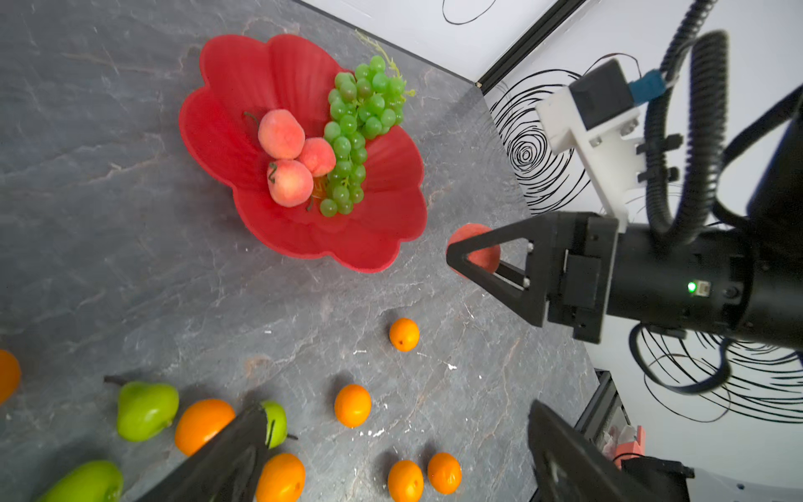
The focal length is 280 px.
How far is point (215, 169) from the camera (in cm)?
21.8
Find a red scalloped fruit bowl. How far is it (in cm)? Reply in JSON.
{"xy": [260, 77], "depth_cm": 28.8}
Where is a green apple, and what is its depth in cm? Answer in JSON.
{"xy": [146, 401], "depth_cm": 16.8}
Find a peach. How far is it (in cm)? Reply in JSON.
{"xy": [280, 133], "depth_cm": 25.5}
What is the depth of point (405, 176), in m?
0.37
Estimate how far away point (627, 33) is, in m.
0.55
